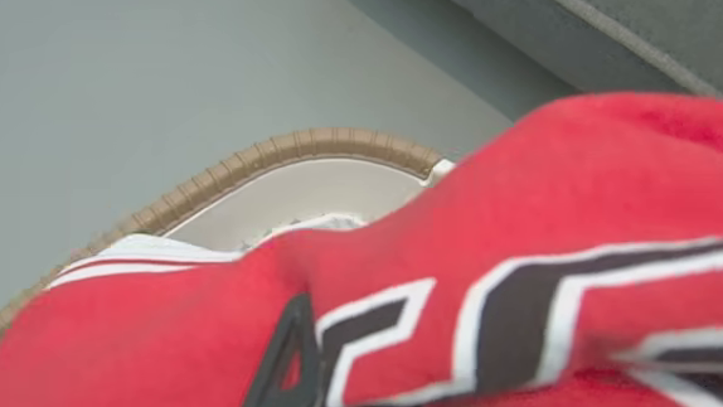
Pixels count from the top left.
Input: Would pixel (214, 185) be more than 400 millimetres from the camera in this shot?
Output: No
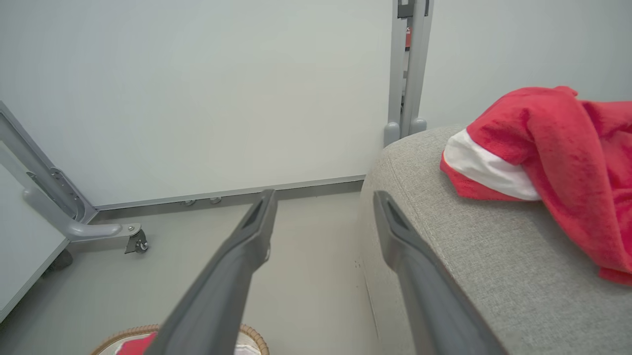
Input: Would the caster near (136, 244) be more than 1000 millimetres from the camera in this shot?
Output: No
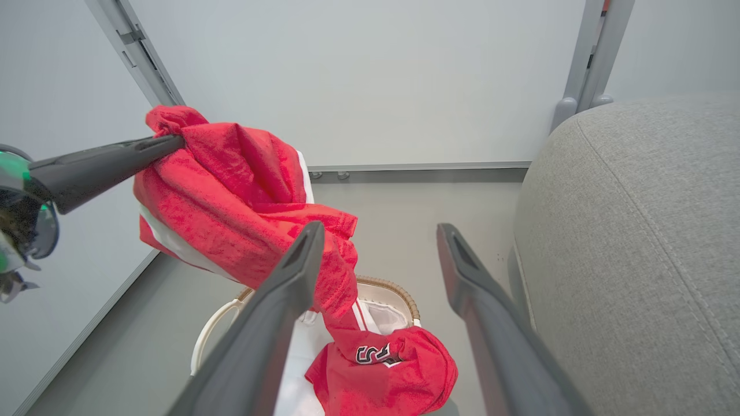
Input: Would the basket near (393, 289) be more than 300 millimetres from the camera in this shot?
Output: Yes
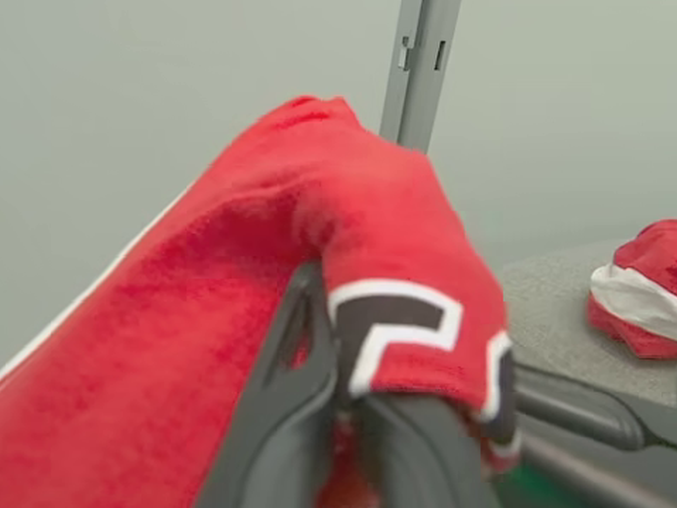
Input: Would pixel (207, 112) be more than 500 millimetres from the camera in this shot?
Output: Yes
